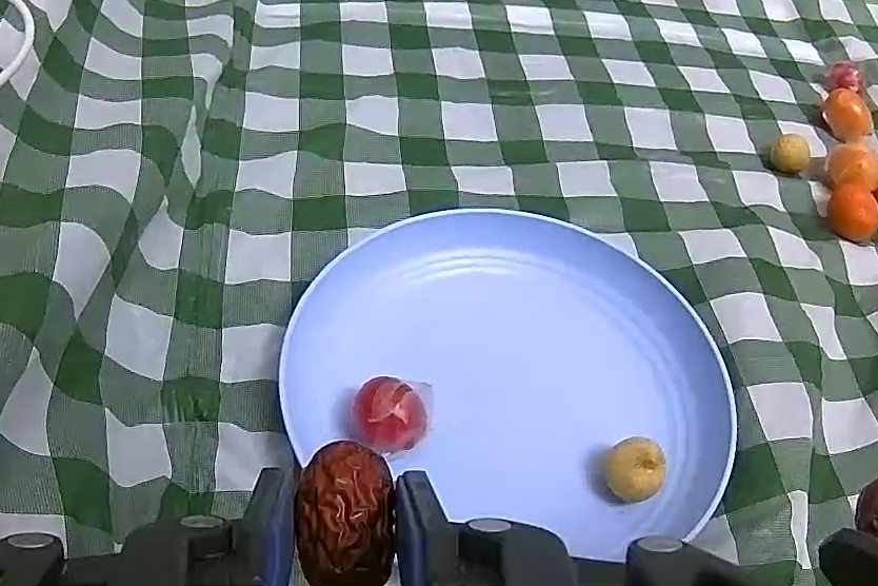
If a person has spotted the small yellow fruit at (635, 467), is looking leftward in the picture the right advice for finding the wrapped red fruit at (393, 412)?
Yes
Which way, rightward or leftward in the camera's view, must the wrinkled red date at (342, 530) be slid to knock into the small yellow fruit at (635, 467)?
Rightward
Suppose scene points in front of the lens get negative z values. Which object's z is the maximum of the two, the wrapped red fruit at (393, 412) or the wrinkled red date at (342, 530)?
The wrinkled red date
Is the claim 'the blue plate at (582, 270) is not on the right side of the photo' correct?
No
